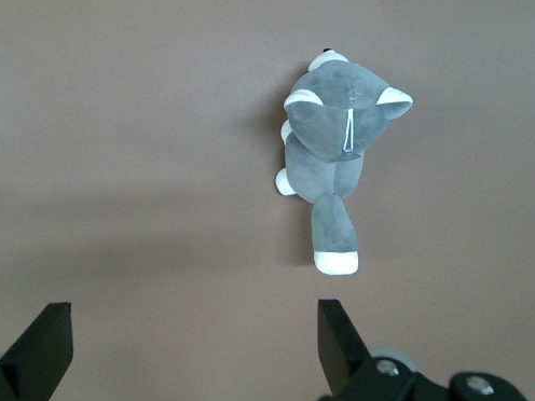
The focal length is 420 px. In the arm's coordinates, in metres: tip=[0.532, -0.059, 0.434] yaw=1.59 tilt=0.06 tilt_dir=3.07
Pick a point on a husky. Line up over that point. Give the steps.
Husky: at (339, 148)
Where the gripper would land: (210, 180)
Gap right in the image ≈ 0.146 m
Gap up in the image ≈ 0.049 m
Image right, in the arm's axes = (cos(yaw), sin(yaw)) = (cos(1.59), sin(1.59)) = (-0.019, 1.000)
Image up, in the arm's axes = (-sin(yaw), cos(yaw)) = (-1.000, -0.019)
Move = gap right * image right + gap up * image up = 0.146 * (-0.019, 1.000) + 0.049 * (-1.000, -0.019) = (-0.052, 0.145) m
Goal = tip + move = (0.532, -0.059) + (-0.052, 0.145) = (0.480, 0.086) m
Distance to move = sqrt((-0.052)^2 + 0.145^2) = 0.154 m
Lined up to begin with (within 0.02 m)? 0.154 >= 0.02, so no
